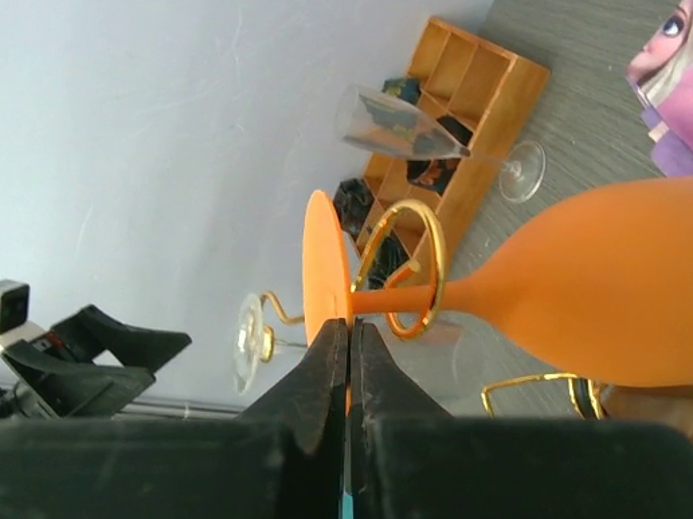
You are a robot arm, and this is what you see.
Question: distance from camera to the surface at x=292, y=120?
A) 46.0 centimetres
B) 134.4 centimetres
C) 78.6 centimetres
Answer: C

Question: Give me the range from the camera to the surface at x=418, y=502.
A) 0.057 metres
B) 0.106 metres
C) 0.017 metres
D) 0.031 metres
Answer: D

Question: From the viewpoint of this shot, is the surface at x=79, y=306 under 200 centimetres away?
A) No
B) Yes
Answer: B

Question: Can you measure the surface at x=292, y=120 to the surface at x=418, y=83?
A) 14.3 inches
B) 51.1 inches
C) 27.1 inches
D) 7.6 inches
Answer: D

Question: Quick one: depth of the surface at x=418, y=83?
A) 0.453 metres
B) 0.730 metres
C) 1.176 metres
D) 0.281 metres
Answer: B

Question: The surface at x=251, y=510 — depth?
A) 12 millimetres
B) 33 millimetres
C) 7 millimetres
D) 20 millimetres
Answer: B

